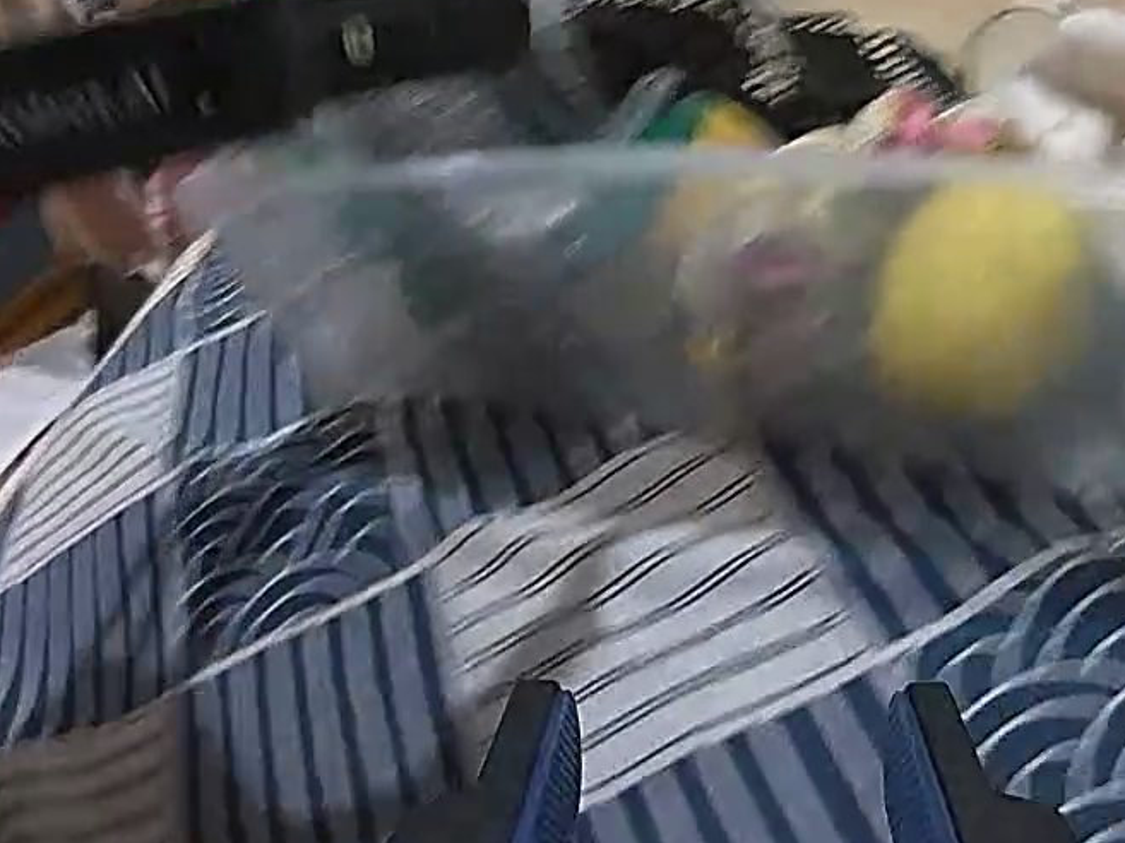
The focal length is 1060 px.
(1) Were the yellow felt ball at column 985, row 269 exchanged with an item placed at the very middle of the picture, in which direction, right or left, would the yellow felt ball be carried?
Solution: left
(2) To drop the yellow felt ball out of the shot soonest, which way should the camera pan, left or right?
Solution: left
